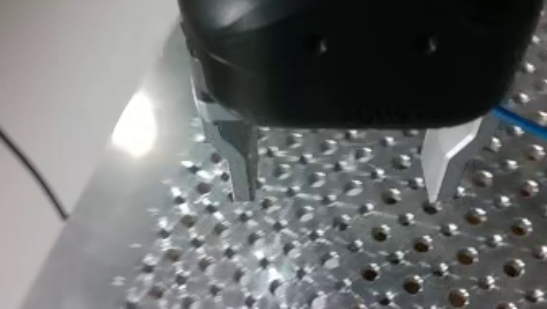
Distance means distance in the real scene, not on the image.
- spatial distance the point at (376, 174) to the point at (98, 39): 0.23 m.
- additional distance the point at (288, 142) beyond the point at (518, 308): 0.07 m.
- camera depth of the point at (98, 39): 0.36 m.
- the point at (376, 174) depth estimate: 0.25 m.
- deeper object, the point at (21, 23) vs the point at (188, 291): The point at (21, 23).
- distance from the point at (21, 23) to the point at (288, 142): 0.25 m.
- camera depth of the point at (339, 283): 0.23 m.
